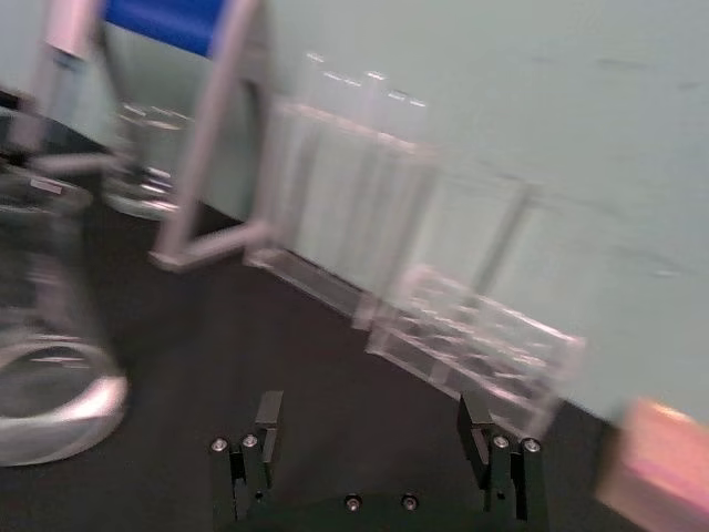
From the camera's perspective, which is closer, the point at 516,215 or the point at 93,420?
the point at 93,420

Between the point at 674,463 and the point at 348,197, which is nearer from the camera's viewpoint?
the point at 674,463

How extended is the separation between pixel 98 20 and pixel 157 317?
36.6 cm

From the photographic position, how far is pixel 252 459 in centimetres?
13.2

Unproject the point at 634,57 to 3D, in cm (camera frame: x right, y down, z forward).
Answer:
(21.3, -15.8, 32.6)

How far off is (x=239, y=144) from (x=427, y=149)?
26.0 cm

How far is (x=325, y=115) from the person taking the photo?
41.9cm

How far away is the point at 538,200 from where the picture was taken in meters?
0.390

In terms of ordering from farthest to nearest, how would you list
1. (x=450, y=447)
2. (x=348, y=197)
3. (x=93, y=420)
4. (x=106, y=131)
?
(x=106, y=131)
(x=348, y=197)
(x=450, y=447)
(x=93, y=420)

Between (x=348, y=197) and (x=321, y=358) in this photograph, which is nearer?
(x=321, y=358)

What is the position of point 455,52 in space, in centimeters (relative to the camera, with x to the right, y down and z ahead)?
(9.4, -19.4, 39.4)

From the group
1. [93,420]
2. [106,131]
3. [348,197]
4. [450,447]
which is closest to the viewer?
[93,420]

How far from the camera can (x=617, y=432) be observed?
370 millimetres

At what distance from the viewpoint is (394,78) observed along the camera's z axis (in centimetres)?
43.2

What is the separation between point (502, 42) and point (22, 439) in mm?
448

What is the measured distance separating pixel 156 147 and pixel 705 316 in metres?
0.561

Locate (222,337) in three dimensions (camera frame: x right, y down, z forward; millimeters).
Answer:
(-112, 61, 376)

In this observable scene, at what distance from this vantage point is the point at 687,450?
32.8cm

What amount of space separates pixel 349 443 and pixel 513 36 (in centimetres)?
35.5

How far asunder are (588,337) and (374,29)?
35.9cm

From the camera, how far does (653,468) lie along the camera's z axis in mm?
306

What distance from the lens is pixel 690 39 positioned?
307mm

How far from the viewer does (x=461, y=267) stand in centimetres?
44.6
